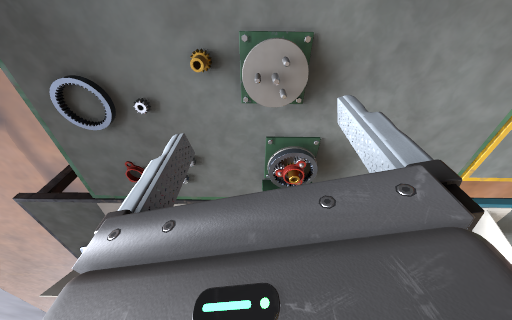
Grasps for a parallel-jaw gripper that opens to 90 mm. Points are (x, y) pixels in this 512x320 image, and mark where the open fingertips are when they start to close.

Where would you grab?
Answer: [[181, 53], [220, 67]]

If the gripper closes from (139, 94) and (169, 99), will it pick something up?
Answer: No

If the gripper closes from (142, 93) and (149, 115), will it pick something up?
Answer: Yes

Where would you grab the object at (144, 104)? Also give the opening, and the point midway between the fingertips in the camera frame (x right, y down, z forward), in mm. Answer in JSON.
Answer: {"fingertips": [[133, 95], [153, 113]], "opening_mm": 54, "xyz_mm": [-258, -127, 471]}

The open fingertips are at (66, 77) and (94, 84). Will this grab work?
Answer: No

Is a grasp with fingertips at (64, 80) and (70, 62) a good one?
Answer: No

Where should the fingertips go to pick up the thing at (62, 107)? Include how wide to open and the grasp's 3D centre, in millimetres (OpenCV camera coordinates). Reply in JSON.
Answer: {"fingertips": [[55, 73], [72, 90]], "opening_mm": 38, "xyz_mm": [-414, -168, 441]}

